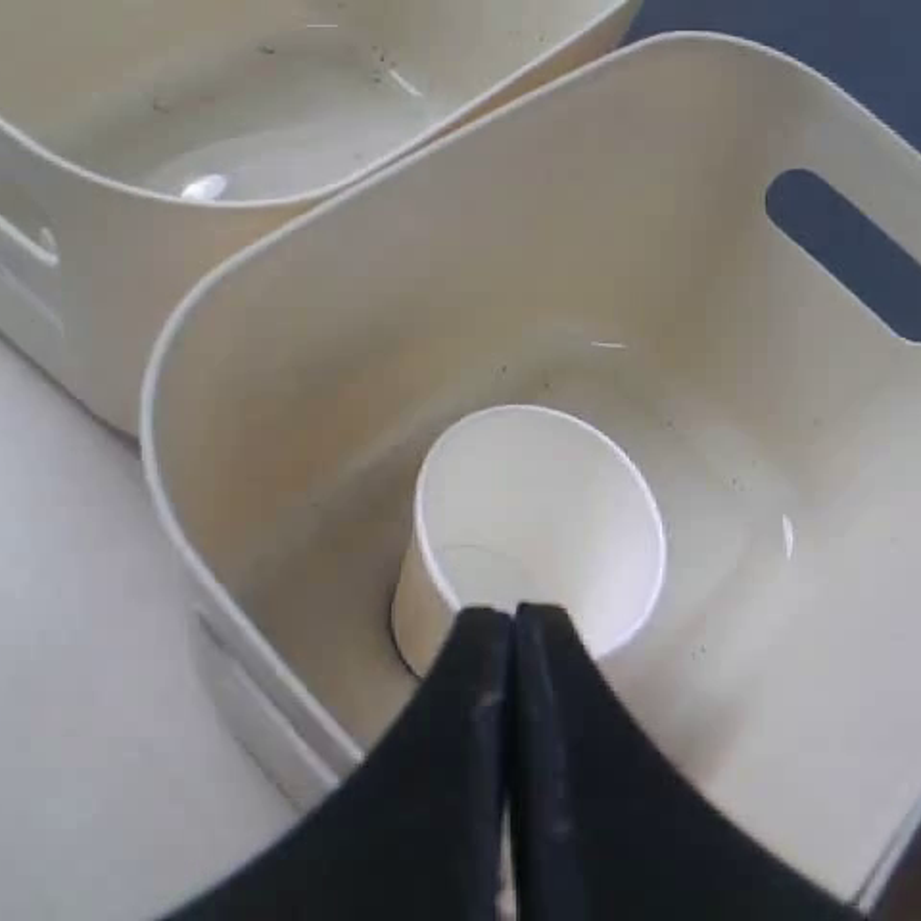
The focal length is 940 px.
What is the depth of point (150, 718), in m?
0.28
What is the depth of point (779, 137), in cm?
31.2
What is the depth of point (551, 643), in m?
0.10
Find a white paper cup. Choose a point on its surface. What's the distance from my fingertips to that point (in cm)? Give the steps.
Where the fingertips would meet: pixel (515, 671), depth ≈ 12.0 cm
White paper cup: pixel (536, 509), depth ≈ 28.5 cm
Forward = object depth − fingertip depth = 28.5 − 12.0 = 16.5 cm
Right of the fingertips ≈ 0.6 cm
Down from the fingertips ≈ -0.5 cm
Distance = √(forward² + right² + down²) = √(16.5² + 0.6² + (-0.5)²) = 16.5 cm
